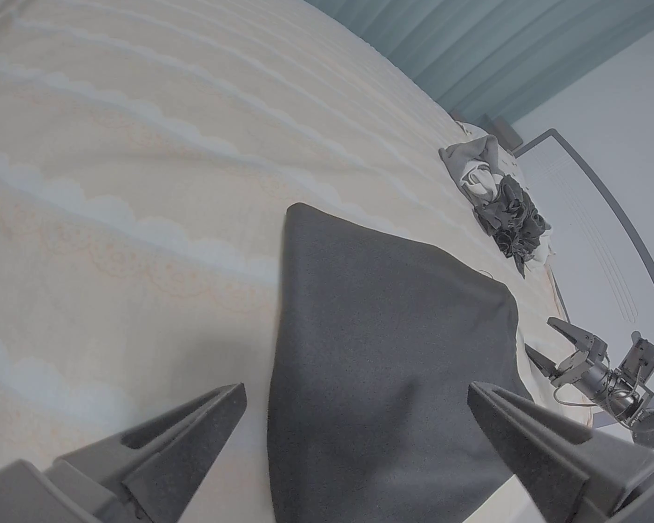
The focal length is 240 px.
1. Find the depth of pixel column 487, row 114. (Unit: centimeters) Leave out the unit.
130.8
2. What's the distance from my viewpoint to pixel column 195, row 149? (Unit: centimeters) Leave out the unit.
13.4
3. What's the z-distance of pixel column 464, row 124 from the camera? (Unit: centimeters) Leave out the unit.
106.7
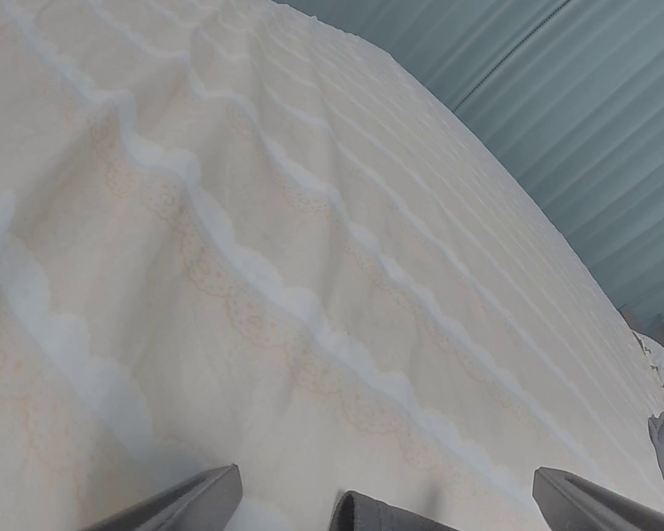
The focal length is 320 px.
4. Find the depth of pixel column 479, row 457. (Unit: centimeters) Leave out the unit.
13.2
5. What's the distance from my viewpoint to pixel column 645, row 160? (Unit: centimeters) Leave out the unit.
96.6
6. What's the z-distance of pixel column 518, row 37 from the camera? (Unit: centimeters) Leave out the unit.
104.2
